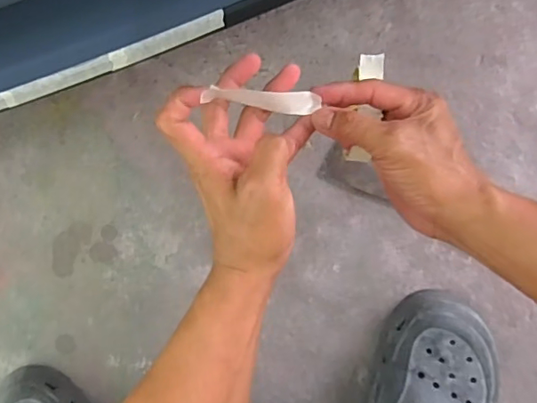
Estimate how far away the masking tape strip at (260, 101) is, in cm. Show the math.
Endpoints: (200, 97), (322, 105)
True size ≈ 8.8 cm
Apparent size = √((322 - 200)² + (105 - 97)²) = 122 px
Focal length ≈ 530 px
Depth = focal length · true size / apparent size = 530 · 8.8 / 122 = 38.2 cm
